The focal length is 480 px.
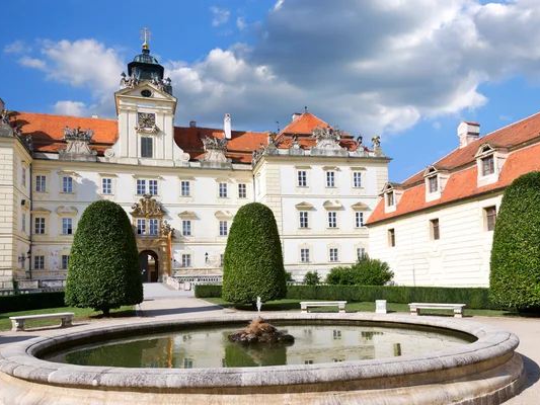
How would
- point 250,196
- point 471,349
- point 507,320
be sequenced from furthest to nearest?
point 250,196
point 507,320
point 471,349

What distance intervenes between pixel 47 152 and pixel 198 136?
12749 millimetres

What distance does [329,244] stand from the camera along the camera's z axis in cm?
3859

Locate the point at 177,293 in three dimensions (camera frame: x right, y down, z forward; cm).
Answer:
(-565, 556, 2944)

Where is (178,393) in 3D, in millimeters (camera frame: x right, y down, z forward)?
(-1021, 2137, 5375)

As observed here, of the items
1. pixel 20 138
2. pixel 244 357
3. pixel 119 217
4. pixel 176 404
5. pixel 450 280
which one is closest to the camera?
pixel 176 404

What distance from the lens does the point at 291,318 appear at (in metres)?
13.0

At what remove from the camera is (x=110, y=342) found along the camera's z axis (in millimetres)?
10484

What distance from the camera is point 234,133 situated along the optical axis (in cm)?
4531

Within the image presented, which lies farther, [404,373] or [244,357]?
[244,357]

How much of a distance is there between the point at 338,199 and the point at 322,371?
112 ft

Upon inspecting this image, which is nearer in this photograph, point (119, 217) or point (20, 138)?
point (119, 217)

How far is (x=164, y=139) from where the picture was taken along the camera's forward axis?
39121 millimetres

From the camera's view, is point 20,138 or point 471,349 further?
point 20,138

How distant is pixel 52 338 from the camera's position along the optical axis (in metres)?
9.23

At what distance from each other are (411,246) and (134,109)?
24.5 metres

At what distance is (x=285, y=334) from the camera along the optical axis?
396 inches

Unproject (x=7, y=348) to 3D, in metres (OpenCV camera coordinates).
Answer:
(-4.17, 2.33, 7.60)

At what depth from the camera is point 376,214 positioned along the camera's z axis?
29375mm

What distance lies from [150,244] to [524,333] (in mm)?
29954

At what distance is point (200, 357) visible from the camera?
834 centimetres

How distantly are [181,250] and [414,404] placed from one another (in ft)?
110

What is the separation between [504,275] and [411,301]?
6.16 metres
